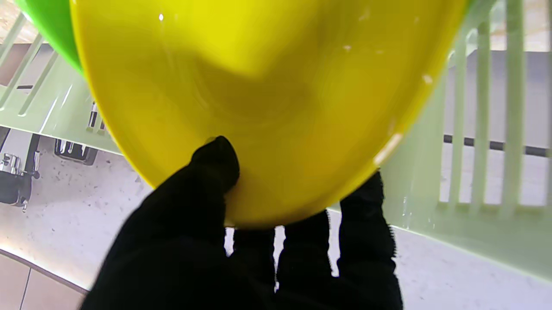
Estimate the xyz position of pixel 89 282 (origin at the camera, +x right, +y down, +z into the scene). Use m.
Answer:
(-0.280, 0.198, 0.377)

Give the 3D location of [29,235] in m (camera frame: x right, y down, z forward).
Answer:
(-0.422, 0.136, 0.420)

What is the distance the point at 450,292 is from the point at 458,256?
0.125 feet

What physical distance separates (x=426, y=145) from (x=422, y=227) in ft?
0.182

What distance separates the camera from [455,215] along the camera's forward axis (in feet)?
0.413

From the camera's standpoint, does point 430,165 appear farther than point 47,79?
No

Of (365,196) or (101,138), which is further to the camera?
(101,138)

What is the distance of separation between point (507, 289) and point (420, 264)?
0.250 feet

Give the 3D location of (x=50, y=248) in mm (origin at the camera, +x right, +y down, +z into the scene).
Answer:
(-371, 154, 405)

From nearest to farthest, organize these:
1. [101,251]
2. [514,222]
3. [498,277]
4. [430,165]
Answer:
1. [514,222]
2. [430,165]
3. [498,277]
4. [101,251]

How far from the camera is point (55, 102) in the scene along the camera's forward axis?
28.5 centimetres

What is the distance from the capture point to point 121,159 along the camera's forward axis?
385mm

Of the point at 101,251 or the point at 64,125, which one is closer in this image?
the point at 64,125

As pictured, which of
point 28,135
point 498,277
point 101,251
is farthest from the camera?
point 28,135

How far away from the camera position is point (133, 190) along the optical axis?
379 mm

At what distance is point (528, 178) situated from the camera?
22.3 centimetres

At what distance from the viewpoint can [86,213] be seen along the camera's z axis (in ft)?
1.294

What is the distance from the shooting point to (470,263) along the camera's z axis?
0.231 meters

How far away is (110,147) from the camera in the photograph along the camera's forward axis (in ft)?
0.920

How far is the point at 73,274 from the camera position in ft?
1.271

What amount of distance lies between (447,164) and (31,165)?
649mm

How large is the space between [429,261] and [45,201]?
59.0 centimetres

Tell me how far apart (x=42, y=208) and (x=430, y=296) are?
59.9 cm
